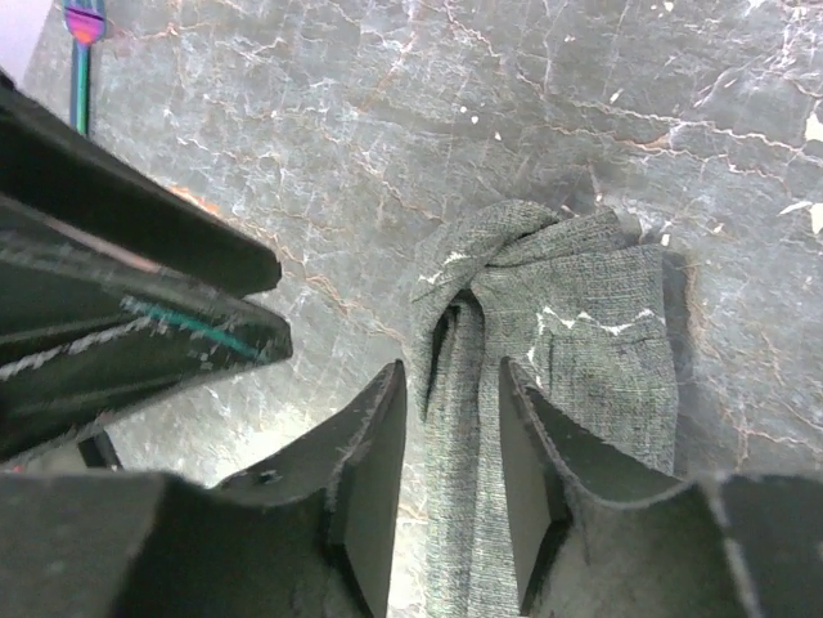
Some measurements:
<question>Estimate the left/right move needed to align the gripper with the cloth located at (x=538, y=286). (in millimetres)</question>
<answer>Best guess: 28 mm right.</answer>
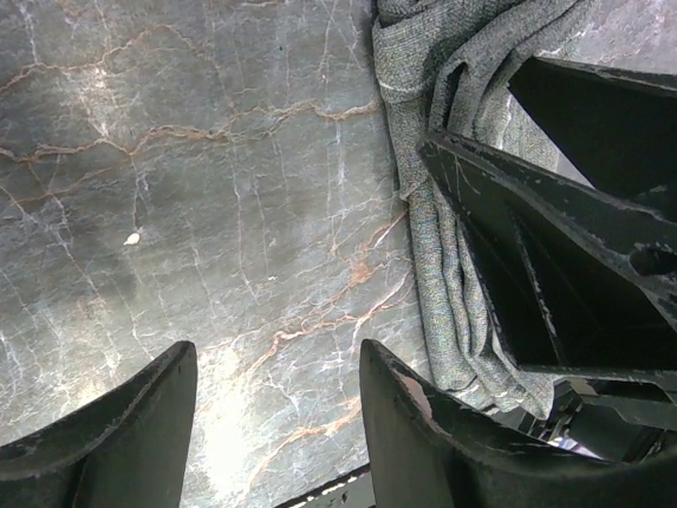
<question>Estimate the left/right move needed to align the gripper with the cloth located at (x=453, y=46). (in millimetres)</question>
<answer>Best guess: 66 mm right.</answer>
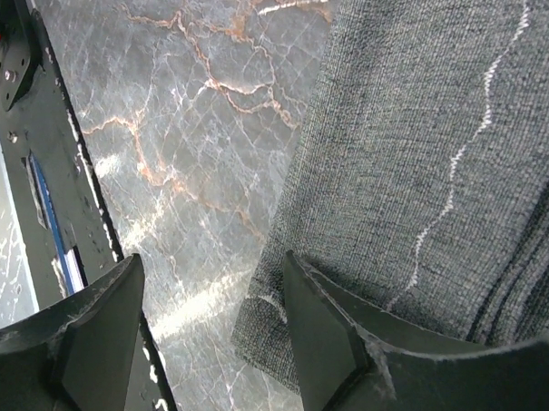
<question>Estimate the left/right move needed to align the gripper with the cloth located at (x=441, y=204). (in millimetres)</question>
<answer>Best guess: 72 mm right.</answer>
